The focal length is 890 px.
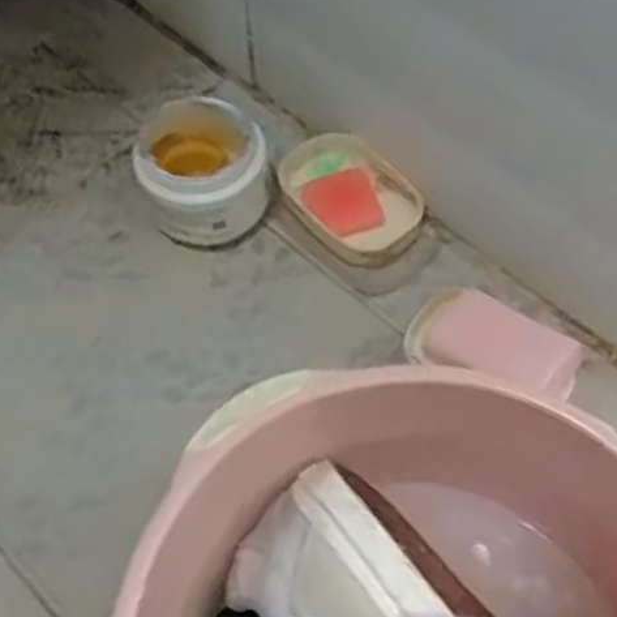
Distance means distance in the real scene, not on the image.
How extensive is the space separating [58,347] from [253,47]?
29.9 centimetres

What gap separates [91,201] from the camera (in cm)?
76.1

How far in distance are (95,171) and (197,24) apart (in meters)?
0.166

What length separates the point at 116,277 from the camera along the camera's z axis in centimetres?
71.8

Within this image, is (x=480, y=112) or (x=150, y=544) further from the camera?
(x=480, y=112)

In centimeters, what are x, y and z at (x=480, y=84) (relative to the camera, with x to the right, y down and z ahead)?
(11.2, -14.7, 57.0)

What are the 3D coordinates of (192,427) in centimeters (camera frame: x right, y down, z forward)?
(-8.2, 8.4, 64.3)

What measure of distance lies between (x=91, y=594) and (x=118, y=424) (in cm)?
12.0

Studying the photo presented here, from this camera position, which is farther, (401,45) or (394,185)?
(394,185)

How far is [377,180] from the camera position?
73.8cm

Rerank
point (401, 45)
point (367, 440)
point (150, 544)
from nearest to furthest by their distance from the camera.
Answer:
point (150, 544), point (367, 440), point (401, 45)

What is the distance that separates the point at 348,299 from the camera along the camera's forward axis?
0.697 meters

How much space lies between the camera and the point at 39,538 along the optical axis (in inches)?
23.79

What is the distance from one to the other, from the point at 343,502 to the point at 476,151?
0.267 meters

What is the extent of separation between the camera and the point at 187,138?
0.725 meters

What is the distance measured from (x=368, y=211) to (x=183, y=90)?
0.224m

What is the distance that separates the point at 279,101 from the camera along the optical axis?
2.612ft

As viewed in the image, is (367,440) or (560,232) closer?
(367,440)

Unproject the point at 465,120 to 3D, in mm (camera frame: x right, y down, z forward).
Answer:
(108, -129, 604)

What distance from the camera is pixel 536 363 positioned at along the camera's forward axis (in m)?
0.597

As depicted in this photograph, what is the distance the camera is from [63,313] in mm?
699

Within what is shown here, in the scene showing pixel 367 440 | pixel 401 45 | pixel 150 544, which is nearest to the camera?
pixel 150 544

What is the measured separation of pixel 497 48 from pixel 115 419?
1.208ft
